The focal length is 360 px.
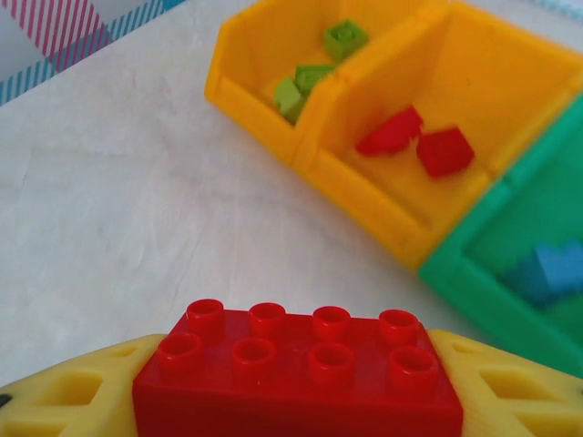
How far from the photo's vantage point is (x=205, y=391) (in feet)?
0.218

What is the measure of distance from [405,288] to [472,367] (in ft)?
0.632

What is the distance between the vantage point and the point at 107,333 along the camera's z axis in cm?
26.4

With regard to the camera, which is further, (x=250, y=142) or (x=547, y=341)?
(x=250, y=142)

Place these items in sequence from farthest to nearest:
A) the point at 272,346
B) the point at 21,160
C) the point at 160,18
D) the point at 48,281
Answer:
the point at 160,18, the point at 21,160, the point at 48,281, the point at 272,346

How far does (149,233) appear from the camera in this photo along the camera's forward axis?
301 mm

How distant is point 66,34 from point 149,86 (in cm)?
17.4

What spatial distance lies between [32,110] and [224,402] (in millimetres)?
449

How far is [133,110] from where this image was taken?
37.3cm

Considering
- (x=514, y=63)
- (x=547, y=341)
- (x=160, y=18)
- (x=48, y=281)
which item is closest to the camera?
(x=547, y=341)

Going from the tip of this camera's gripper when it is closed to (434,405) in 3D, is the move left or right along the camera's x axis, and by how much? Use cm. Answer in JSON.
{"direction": "right", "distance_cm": 2.5}

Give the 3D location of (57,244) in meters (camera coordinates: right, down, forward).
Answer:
(-0.197, 0.021, 0.305)

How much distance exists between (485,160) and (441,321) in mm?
140

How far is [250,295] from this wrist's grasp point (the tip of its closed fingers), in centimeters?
17.8

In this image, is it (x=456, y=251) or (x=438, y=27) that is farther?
(x=438, y=27)

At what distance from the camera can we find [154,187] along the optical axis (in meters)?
0.323

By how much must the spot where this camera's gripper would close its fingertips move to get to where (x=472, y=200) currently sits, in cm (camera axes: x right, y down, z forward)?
(10.3, -4.6, 10.8)

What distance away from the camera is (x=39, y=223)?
1.043ft

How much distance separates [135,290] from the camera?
278 millimetres

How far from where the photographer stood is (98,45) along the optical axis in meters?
0.487

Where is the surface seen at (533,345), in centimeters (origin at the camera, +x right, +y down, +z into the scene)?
(13.6, 7.0, 19.6)

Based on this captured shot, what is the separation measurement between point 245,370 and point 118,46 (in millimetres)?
472

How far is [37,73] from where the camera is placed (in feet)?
1.501

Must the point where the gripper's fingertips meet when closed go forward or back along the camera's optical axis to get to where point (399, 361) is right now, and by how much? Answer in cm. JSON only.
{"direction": "back", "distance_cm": 2.2}

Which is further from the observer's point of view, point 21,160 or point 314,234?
point 21,160

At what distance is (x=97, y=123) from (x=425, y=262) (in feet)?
1.128

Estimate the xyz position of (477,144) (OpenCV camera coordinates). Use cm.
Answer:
(16.2, -6.4, 30.1)
